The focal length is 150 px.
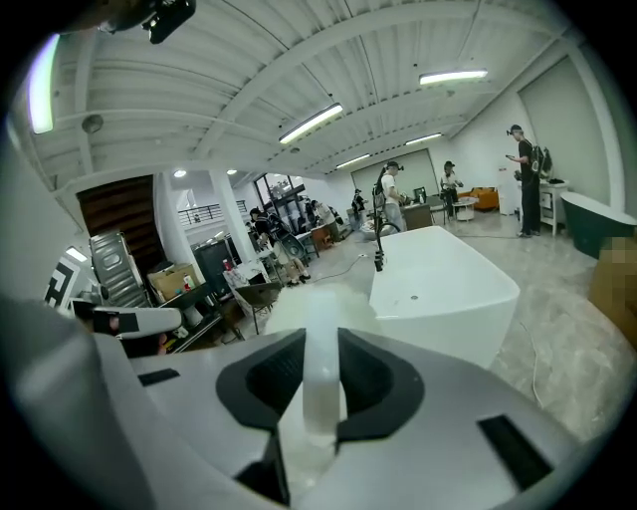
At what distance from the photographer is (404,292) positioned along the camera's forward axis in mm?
1358

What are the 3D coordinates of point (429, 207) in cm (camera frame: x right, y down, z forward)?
(181.5, -81.9, 218.2)

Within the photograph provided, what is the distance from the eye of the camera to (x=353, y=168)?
212.87 inches

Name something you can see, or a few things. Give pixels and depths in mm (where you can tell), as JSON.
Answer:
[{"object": "bathtub", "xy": [442, 290], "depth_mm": 1149}, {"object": "handle", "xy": [321, 379]}]

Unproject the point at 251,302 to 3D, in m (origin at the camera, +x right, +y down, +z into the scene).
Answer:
(-0.800, 0.522, 1.554)

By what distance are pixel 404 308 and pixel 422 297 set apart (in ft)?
0.689

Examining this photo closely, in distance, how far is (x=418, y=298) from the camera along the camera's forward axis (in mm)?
1203

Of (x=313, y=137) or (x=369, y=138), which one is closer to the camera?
(x=313, y=137)

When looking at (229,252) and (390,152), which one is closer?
(229,252)

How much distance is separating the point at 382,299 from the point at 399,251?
1133 mm

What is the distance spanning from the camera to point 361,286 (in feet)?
6.591

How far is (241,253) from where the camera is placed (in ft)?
8.225

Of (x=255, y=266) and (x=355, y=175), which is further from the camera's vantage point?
(x=355, y=175)

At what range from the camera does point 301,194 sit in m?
6.693

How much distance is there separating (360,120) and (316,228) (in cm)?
318.4

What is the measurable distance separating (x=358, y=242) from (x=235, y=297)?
338.8 cm

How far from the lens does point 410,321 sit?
552 millimetres

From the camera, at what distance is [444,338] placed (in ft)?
1.675
